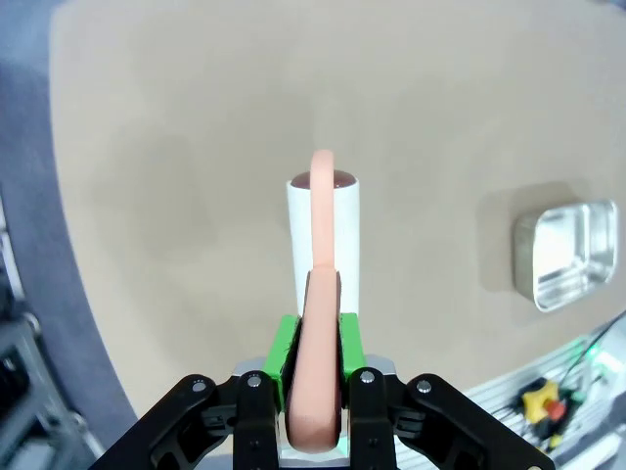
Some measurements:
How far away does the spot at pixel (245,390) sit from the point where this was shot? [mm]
Depth: 101 millimeters.
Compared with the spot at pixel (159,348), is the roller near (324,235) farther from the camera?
No
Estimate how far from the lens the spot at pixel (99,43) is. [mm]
303 millimeters.
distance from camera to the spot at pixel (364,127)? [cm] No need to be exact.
Its depth is about 36 centimeters.
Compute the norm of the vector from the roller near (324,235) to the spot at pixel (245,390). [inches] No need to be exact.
It's about 4 inches.
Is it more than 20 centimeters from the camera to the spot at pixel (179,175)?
Yes
